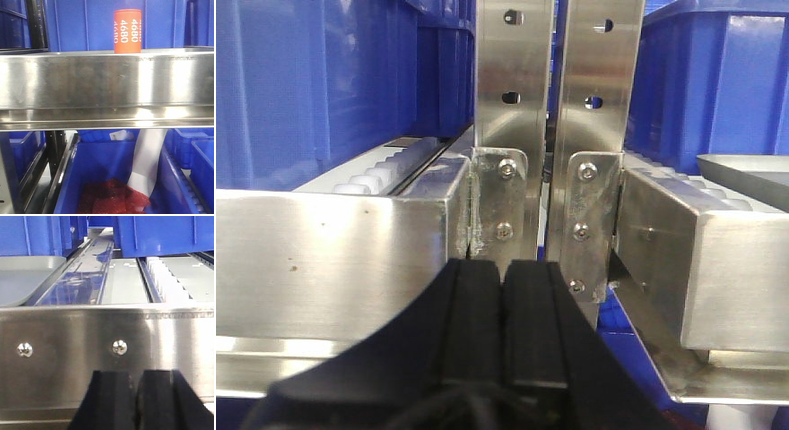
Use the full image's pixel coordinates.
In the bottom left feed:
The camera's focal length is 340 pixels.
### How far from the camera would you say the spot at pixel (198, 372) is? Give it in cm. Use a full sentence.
The spot at pixel (198, 372) appears at a camera distance of 21.3 cm.

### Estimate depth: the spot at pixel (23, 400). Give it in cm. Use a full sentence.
The spot at pixel (23, 400) sits 22.0 cm from the camera.

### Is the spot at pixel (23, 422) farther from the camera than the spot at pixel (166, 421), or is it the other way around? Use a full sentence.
Checking the spot at pixel (23, 422) against the spot at pixel (166, 421), the farther from the camera turns out to be the spot at pixel (23, 422).

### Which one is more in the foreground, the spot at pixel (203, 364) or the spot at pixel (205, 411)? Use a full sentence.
Measured from the camera, the closer of the spot at pixel (203, 364) and the spot at pixel (205, 411) is the spot at pixel (205, 411).

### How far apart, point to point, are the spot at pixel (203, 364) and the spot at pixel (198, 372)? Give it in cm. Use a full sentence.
distance from the spot at pixel (203, 364) to the spot at pixel (198, 372) is roughly 0.6 cm

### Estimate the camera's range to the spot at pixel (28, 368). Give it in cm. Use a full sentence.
In camera coordinates, the spot at pixel (28, 368) has a depth of 21.5 cm.

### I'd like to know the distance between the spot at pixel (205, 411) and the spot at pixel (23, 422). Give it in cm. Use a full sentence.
From the spot at pixel (205, 411) to the spot at pixel (23, 422) it is 16.3 cm.

